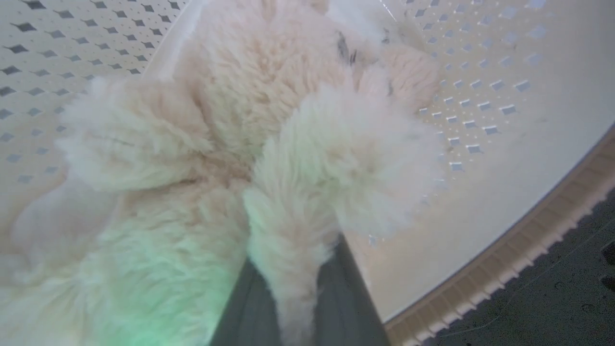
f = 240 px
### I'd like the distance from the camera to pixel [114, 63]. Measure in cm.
roughly 17.9 centimetres

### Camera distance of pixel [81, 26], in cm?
roughly 13.9 centimetres

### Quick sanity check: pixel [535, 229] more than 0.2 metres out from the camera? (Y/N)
N

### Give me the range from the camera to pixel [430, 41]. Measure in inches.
roughly 7.2 inches

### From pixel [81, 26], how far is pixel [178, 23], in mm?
roughly 77 millimetres

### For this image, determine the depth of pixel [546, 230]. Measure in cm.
roughly 7.7 centimetres

